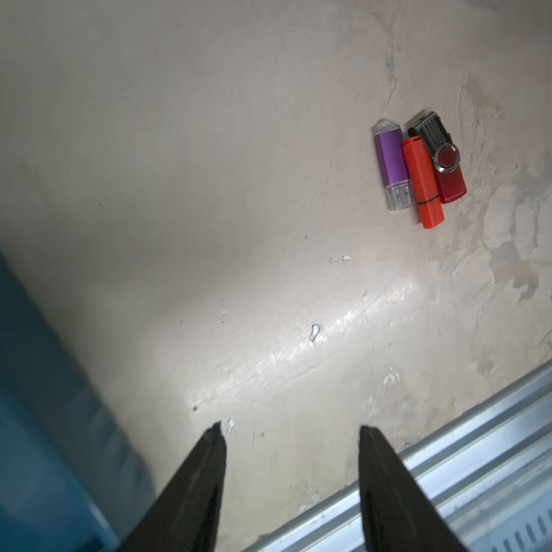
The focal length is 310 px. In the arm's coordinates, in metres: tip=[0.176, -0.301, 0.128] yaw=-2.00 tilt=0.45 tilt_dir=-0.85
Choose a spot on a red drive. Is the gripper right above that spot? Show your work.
Red drive: at (427, 129)
Going straight down, the gripper lands at: (265, 340)
Offset right in the image ≈ 0.105 m
Offset up in the image ≈ 0.127 m
Image right, in the arm's axes = (cos(yaw), sin(yaw)) = (cos(-2.00), sin(-2.00)) = (-0.416, -0.909)
Image up, in the arm's axes = (-sin(yaw), cos(yaw)) = (0.909, -0.416)
Move = offset right × image right + offset up × image up = 0.105 × (-0.416, -0.909) + 0.127 × (0.909, -0.416) = (0.072, -0.148) m
Target = tip + move = (0.176, -0.301) + (0.072, -0.148) = (0.248, -0.449) m
Distance to move = √(0.072² + (-0.148)²) = 0.165 m
Lined up (within 0.02 m)? 0.165 ≥ 0.02, so no
